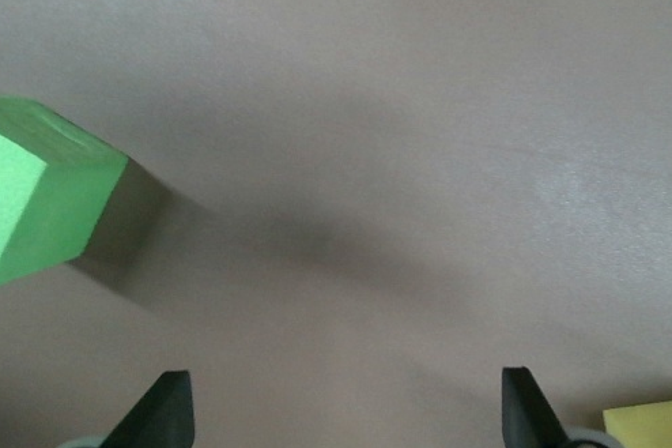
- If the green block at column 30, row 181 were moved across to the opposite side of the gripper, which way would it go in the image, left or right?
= right
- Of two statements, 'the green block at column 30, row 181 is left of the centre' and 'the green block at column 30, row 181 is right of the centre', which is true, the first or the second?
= the first
